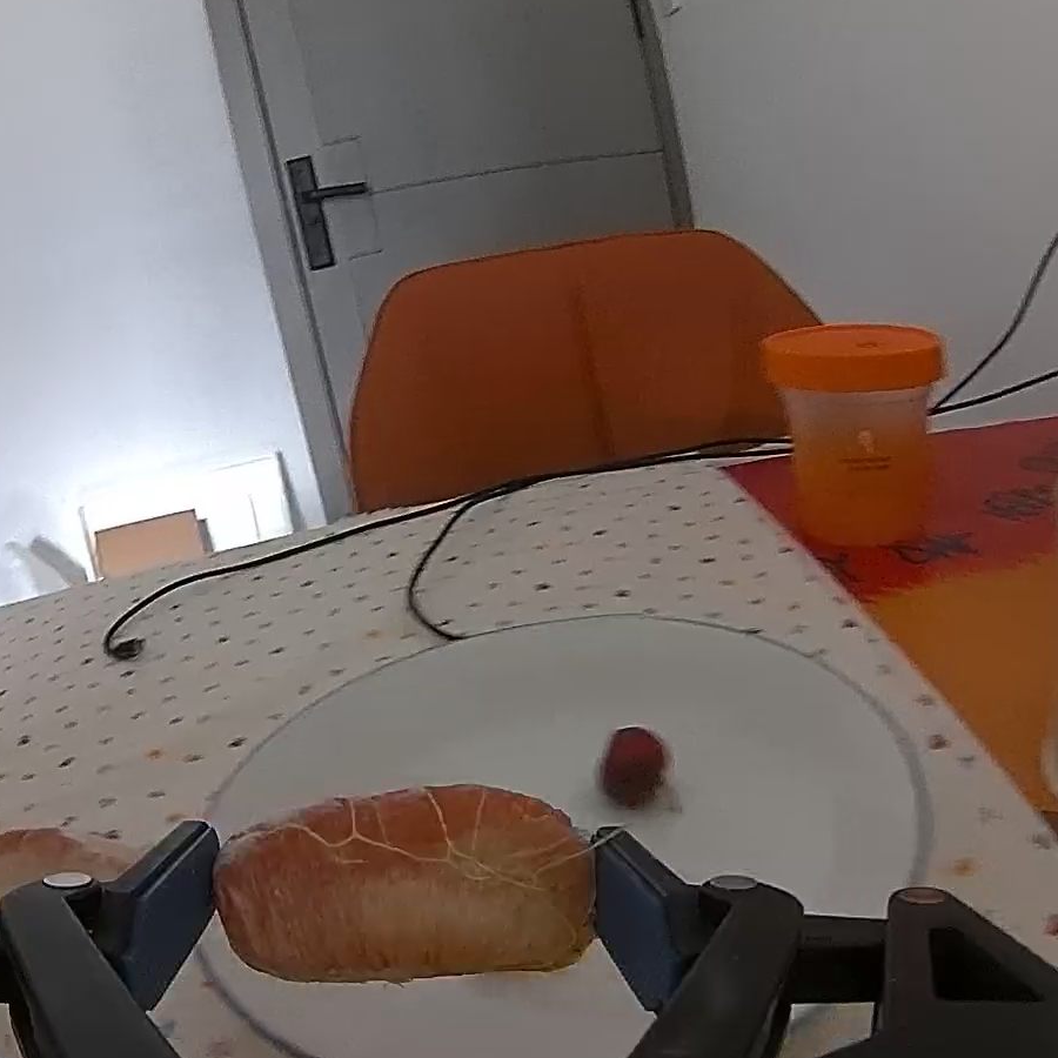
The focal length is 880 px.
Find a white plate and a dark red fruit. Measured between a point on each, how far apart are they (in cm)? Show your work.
White plate: pixel (795, 778), depth ≈ 24.8 cm
Dark red fruit: pixel (638, 757), depth ≈ 26.7 cm
Difference across the image ≈ 4.7 cm
Depth difference = 26.7 - 24.8 = 1.9 cm
Straight-line distance = √(difference across the image² + depth difference²) = √(4.7² + 1.9²) = 5.1 cm
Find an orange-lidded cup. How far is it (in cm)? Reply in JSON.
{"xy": [854, 386], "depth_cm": 38.7}
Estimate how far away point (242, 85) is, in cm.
149.7
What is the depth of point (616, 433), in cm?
81.5
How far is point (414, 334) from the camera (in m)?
0.783
